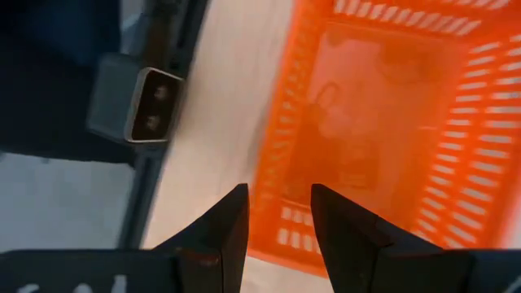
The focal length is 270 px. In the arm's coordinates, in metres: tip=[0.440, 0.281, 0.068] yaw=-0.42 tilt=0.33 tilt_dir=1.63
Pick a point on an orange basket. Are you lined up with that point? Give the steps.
Orange basket: at (395, 114)
Where the gripper would land: (291, 168)
Gap right in the image ≈ 0.065 m
Gap up in the image ≈ 0.037 m
Image right, in the arm's axes = (cos(yaw), sin(yaw)) = (cos(-0.42), sin(-0.42)) = (0.913, -0.408)
Image up, in the arm's axes = (-sin(yaw), cos(yaw)) = (0.408, 0.913)
Move = gap right × image right + gap up × image up = 0.065 × (0.913, -0.408) + 0.037 × (0.408, 0.913) = (0.074, 0.007) m
New position = tip + move = (0.440, 0.281) + (0.074, 0.007) = (0.514, 0.288) m
Distance to move = √(0.074² + 0.007²) = 0.074 m
Lined up (within 0.02 m)? 0.074 ≥ 0.02, so no
